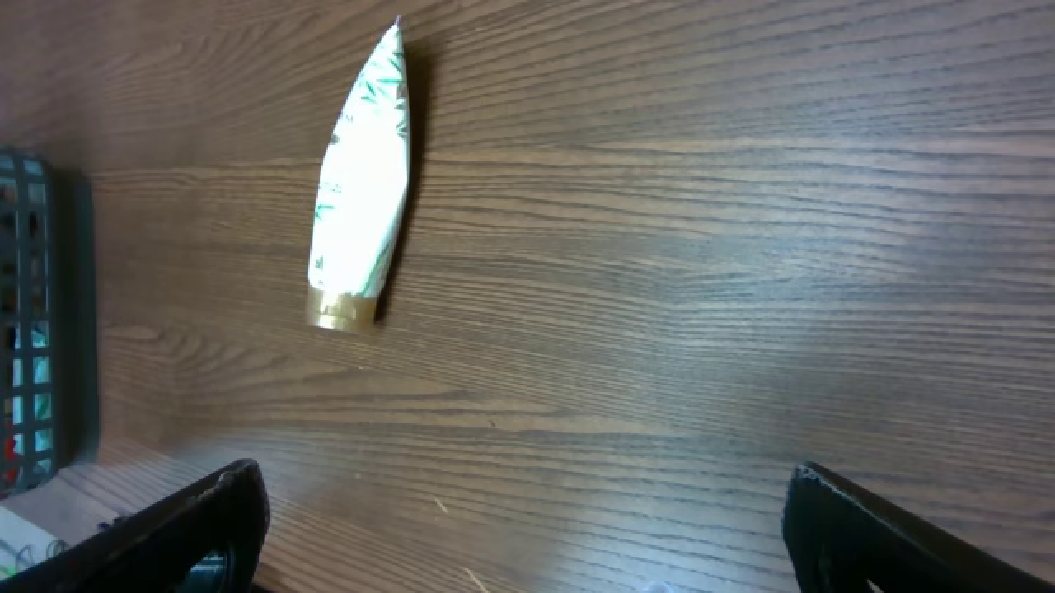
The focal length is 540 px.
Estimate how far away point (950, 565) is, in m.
0.06
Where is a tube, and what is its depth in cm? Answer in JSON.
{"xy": [365, 175], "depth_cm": 35.9}
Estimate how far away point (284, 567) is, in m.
0.44
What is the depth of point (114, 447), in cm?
56.3
